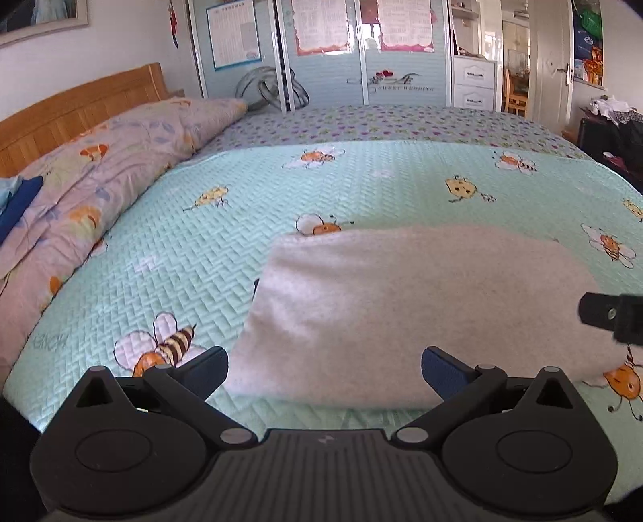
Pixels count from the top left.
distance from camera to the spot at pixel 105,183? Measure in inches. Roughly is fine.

27 in

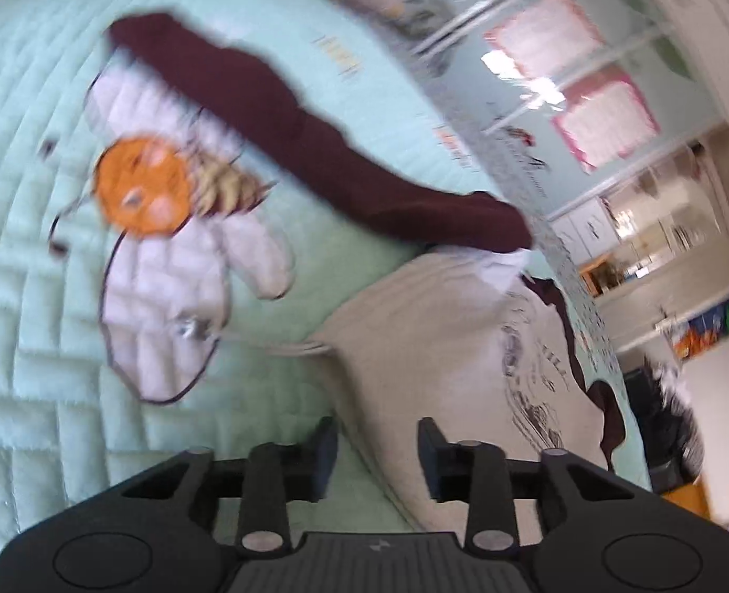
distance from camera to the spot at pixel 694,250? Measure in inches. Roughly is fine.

101 in

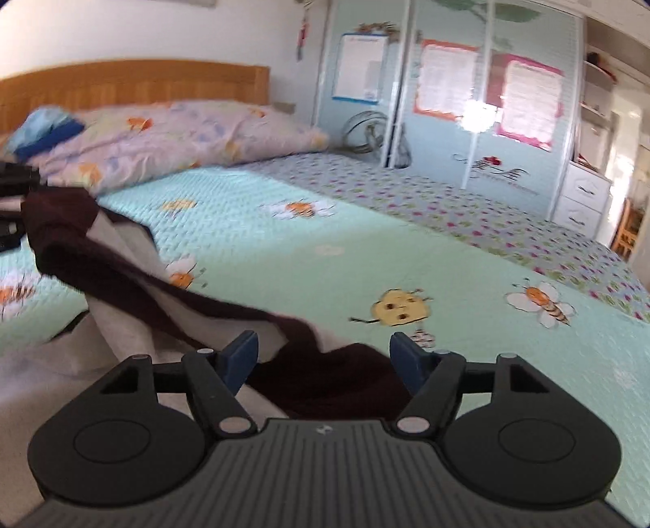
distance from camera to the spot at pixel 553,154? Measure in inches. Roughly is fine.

64 in

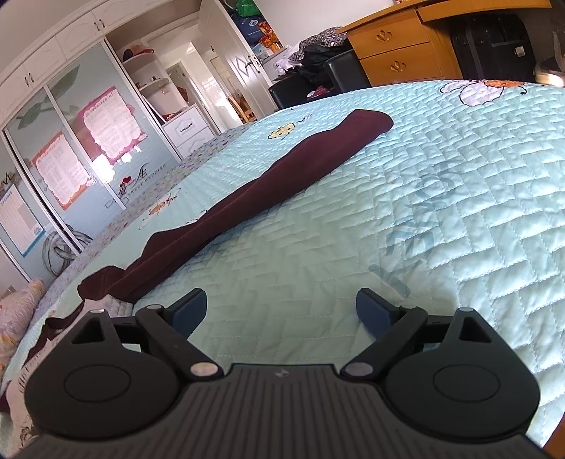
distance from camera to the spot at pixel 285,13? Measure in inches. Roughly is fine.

76 in

